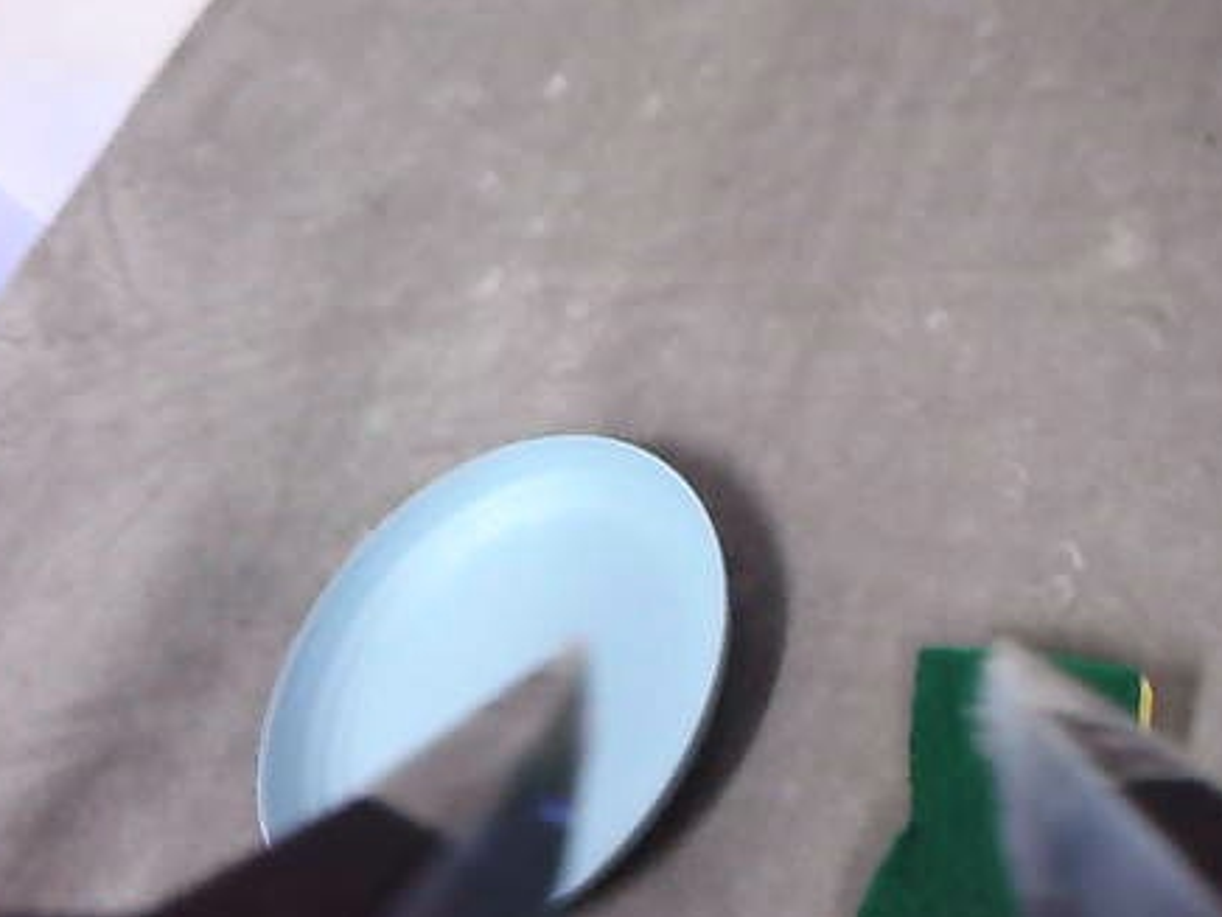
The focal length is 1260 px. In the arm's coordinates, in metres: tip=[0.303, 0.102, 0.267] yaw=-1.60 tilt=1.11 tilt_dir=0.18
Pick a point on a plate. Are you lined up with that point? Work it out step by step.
Plate: pixel (559, 539)
Spot straight below the gripper: below the picture
Gap right in the picture ≈ -0.198 m
Gap up in the picture ≈ 0.228 m
Picture right, in the arm's axes = (cos(yaw), sin(yaw)) = (cos(-1.60), sin(-1.60)) = (-0.029, -1.000)
Picture up, in the arm's axes = (-sin(yaw), cos(yaw)) = (1.000, -0.029)
Move = gap right · picture right + gap up · picture up = -0.198 · (-0.029, -1.000) + 0.228 · (1.000, -0.029) = (0.234, 0.191) m
New position = tip + move = (0.303, 0.102) + (0.234, 0.191) = (0.537, 0.293) m
Length of the move = √(0.234² + 0.191²) = 0.302 m
Lined up (within 0.02 m)? 0.302 ≥ 0.02, so no
